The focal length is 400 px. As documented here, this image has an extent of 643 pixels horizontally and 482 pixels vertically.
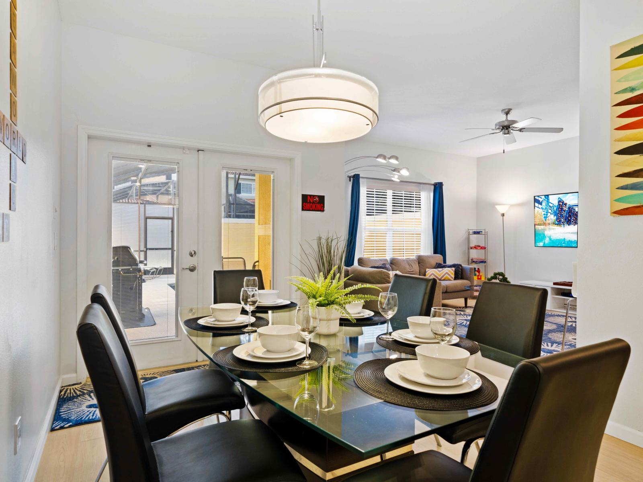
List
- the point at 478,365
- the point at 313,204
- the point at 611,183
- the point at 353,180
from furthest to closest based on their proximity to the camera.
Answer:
the point at 353,180 → the point at 313,204 → the point at 611,183 → the point at 478,365

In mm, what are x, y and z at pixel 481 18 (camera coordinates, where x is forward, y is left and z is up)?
(3023, -1214, 1690)

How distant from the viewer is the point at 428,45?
3426 millimetres

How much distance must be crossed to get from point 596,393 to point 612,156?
6.88ft

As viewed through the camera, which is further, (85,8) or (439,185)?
(439,185)

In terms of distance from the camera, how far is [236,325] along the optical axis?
6.29ft

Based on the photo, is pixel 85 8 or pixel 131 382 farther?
pixel 85 8

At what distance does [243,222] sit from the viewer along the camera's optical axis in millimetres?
3816

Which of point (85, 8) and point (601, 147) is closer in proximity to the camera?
point (601, 147)

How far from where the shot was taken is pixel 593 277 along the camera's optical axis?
247cm

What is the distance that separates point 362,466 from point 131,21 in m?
3.37

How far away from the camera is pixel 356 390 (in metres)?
1.15

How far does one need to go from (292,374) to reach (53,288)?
2.21 m

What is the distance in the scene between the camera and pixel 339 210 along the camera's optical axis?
438 cm

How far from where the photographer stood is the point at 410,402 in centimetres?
106

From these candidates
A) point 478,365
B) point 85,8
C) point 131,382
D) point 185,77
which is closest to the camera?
point 131,382

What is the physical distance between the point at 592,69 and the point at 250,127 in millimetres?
2687

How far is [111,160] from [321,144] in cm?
199

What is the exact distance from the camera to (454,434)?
148 centimetres

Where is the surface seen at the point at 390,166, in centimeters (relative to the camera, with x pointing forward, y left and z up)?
(712, -123, 133)

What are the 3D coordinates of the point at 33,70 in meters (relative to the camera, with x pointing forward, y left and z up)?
(1.94, 1.41, 0.84)

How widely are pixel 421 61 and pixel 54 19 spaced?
296cm

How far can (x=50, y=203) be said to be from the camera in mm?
2473
